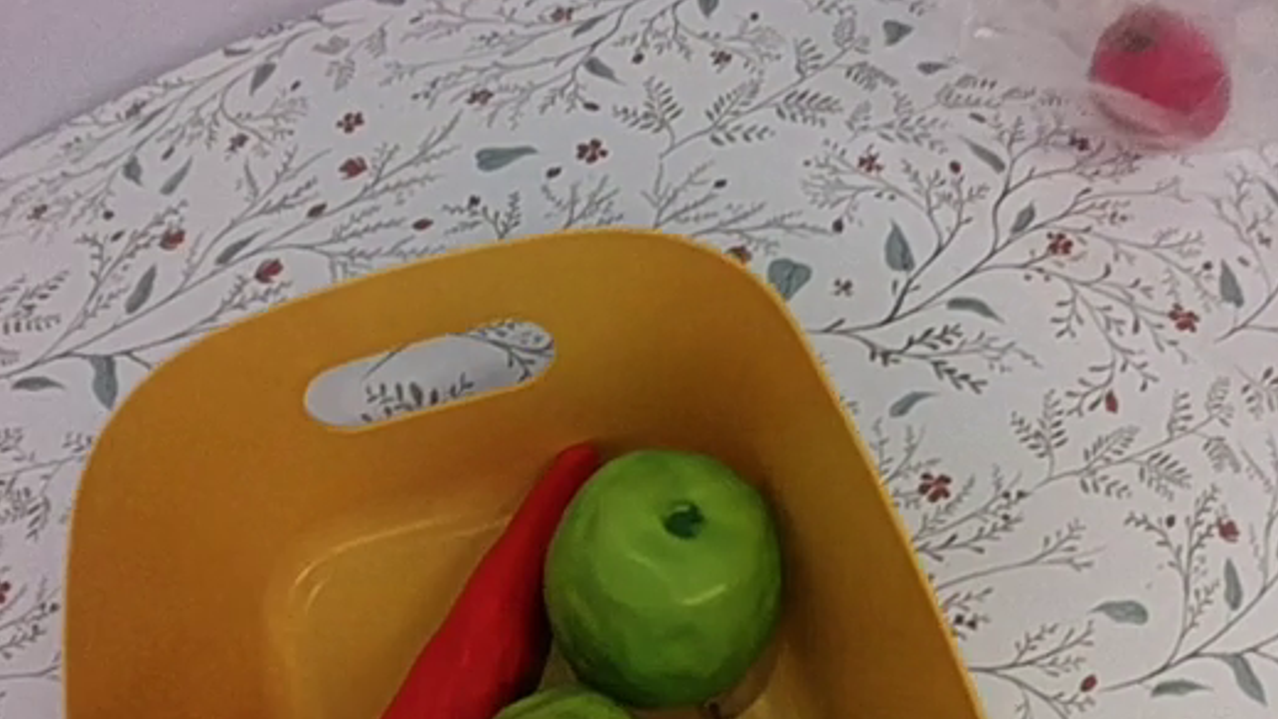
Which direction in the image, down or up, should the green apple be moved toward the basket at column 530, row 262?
up
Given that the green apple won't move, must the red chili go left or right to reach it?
right
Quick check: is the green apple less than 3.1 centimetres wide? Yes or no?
No.
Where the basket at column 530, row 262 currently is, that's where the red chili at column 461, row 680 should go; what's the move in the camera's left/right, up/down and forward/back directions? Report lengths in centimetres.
right 2.5, up 12.4, back 1.6
